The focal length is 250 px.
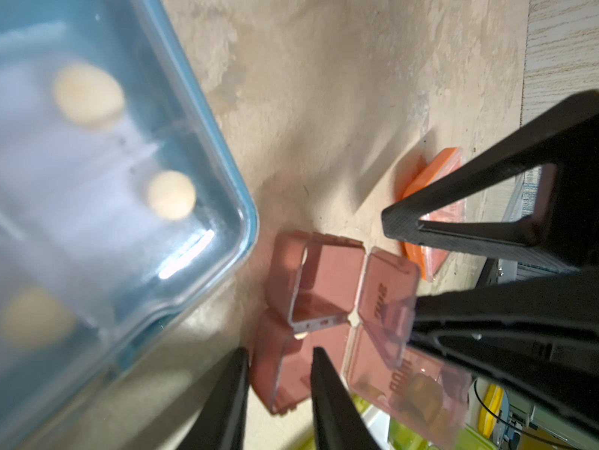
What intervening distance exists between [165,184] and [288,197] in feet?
0.150

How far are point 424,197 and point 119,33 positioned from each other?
118mm

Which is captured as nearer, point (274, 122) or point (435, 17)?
point (274, 122)

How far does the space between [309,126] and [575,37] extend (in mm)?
504

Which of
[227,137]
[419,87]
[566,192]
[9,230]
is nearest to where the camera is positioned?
[9,230]

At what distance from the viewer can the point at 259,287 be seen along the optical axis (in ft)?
0.307

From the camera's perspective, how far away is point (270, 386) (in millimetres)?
83

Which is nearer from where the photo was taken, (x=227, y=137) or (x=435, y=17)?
(x=227, y=137)

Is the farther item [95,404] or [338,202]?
[338,202]

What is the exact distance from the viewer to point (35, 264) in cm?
4.8

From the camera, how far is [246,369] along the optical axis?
85 millimetres

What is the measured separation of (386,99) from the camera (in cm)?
13.4

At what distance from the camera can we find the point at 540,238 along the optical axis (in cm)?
11.6

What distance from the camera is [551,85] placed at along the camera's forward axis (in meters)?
0.412

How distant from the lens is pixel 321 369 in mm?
84

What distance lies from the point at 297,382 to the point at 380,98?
12.7 cm

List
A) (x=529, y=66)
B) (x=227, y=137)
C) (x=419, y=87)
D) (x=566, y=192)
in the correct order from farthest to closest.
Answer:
1. (x=529, y=66)
2. (x=419, y=87)
3. (x=566, y=192)
4. (x=227, y=137)

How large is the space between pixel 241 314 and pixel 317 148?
67mm

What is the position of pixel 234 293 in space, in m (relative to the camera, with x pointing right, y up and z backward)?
(-0.023, -0.022, -0.086)

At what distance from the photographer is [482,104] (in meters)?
0.255

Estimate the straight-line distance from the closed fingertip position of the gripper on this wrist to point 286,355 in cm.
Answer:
1.3

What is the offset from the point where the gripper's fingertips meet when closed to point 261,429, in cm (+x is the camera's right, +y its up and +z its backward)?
(-1.0, -3.3, -1.2)

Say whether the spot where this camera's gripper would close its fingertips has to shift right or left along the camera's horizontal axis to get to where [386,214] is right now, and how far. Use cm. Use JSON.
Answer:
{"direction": "right", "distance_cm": 4.9}

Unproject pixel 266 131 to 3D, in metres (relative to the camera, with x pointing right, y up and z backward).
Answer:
(-0.012, 0.030, -0.084)

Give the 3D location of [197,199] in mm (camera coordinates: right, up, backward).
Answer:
(-28, 7, -68)

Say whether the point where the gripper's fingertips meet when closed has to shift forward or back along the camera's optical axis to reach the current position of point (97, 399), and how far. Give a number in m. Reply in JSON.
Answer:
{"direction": "back", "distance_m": 0.035}
